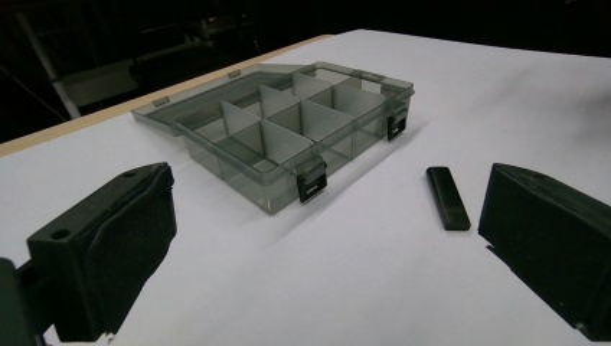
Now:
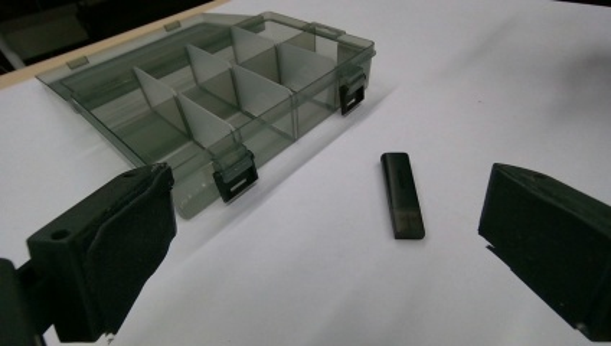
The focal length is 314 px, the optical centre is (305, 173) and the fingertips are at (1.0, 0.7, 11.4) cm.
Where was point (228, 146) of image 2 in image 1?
[307, 157]
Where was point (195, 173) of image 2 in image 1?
[284, 175]
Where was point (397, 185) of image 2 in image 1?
[442, 189]
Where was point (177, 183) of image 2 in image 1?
[266, 184]
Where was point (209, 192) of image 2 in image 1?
[289, 194]
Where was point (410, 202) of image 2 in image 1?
[455, 201]
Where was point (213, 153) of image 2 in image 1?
[291, 164]
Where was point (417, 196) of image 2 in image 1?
[460, 198]
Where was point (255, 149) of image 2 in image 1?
[327, 160]
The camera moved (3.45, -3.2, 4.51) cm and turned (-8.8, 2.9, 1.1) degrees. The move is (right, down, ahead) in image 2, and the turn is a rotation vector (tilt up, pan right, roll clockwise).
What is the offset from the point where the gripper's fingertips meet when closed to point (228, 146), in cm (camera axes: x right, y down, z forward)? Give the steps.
Match in image 1: (307, 157)
Lens distortion: small
Corrected for the turn = (307, 157) rotated by (8.8, -2.9, -1.1) degrees = (290, 108)
Shift in x = 290 − 228 = 62 px
Pixels from centre = 290 − 305 = -15 px
Depth = (focal length × move right − pixels from centre × move ahead) ÷ shift = (314 × 3.45 − (-15) × 4.51) ÷ 62 = (1083.3 − (-67.65)) ÷ 62 = 1150.95 ÷ 62 = 18.6 cm
Right of the camera = (x − centre x) × depth ÷ focal length = (228 − 305) × 18.6 ÷ 314 = -4.6 cm
Down from the camera = (y − centre y) × depth ÷ focal length = (146 − 173) × 18.6 ÷ 314 = -1.6 cm
From the fingertips = (right, down, depth) − fingertips = (-4.6, -1.6, 18.6) − (1.0, 0.7, 11.4) = (-5.6, -2.3, 7.2) cm
Between the fingers? no
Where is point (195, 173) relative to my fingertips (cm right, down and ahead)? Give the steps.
Match in image 1: (284, 175)
Lens distortion: small
Corrected for the turn = (284, 175) rotated by (8.8, -2.9, -1.1) degrees = (267, 127)
Shift in x = 267 − 195 = 72 px
Pixels from centre = 267 − 305 = -38 px
Depth = (focal length × move right − pixels from centre × move ahead) ÷ shift = (314 × 3.45 − (-38) × 4.51) ÷ 72 = (1083.3 − (-171.38)) ÷ 72 = 1254.68 ÷ 72 = 17.4 cm
Right of the camera = (x − centre x) × depth ÷ focal length = (195 − 305) × 17.4 ÷ 314 = -6.1 cm
Down from the camera = (y − centre y) × depth ÷ focal length = (173 − 173) × 17.4 ÷ 314 = 0.0 cm
From the fingertips = (right, down, depth) − fingertips = (-6.1, 0.0, 17.4) − (1.0, 0.7, 11.4) = (-7.1, -0.7, 6.0) cm
Between the fingers? no
